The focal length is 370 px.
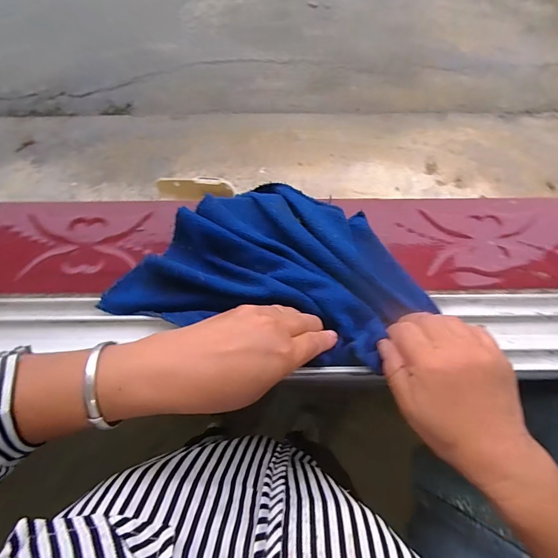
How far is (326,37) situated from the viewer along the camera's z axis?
1.770 metres

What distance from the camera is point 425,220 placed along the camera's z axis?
377 mm

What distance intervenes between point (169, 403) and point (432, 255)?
0.909 ft

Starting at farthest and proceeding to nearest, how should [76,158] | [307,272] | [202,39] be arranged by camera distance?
[202,39] → [76,158] → [307,272]

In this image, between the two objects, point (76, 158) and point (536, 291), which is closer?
point (536, 291)

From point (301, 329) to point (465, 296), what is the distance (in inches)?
7.07

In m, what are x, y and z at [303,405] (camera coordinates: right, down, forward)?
(0.078, 0.403, 1.164)

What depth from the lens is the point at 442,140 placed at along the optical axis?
1.587m

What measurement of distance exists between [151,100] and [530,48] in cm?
177.2

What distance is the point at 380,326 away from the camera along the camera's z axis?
323 mm

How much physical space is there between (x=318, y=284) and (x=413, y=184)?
1346mm

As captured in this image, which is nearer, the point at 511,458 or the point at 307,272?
the point at 511,458

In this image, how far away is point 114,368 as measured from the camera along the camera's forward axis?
222 mm

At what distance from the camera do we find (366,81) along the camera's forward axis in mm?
1727

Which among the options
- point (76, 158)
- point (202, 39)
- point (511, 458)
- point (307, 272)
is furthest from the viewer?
point (202, 39)

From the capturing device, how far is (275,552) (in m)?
0.221

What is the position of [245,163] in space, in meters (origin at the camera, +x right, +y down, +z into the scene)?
(-0.137, -0.477, 1.506)

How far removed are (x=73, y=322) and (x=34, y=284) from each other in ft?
0.216

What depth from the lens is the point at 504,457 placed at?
9.49 inches

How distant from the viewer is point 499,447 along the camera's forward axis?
0.794 feet

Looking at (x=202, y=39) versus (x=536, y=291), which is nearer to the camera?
(x=536, y=291)

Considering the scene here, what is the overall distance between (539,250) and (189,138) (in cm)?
139.7

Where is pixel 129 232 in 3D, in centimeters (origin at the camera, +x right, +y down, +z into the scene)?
(-15.2, -4.7, 37.1)
